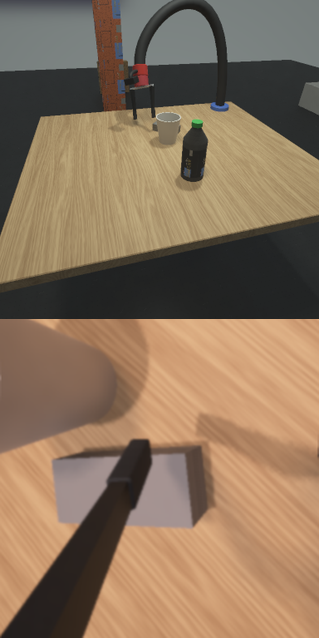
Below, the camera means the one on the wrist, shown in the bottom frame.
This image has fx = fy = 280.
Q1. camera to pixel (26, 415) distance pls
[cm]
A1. 14.9 cm

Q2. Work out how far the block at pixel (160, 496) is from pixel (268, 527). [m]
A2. 0.074 m

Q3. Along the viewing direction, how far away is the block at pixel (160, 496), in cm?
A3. 18.6 cm

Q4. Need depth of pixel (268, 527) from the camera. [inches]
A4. 7.4 in

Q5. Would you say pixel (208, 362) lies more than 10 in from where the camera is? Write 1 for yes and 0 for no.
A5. 0

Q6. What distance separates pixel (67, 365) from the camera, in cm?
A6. 16.2 cm

